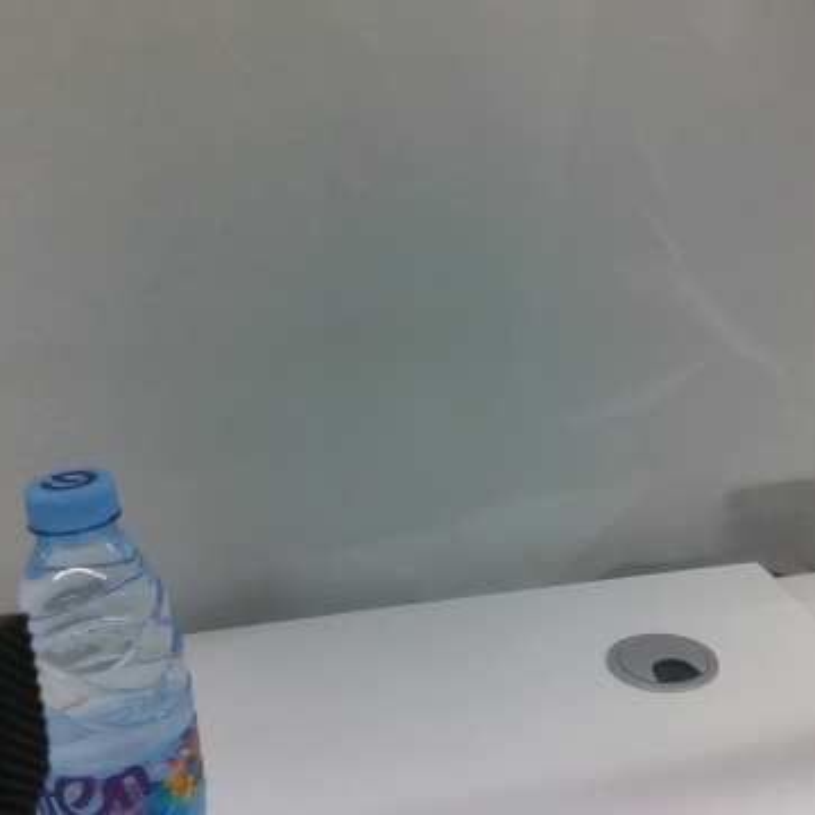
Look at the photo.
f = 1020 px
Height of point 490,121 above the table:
10.7 inches
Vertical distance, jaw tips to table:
8.5 inches
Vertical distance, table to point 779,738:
0.0 inches
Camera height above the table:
11.0 inches
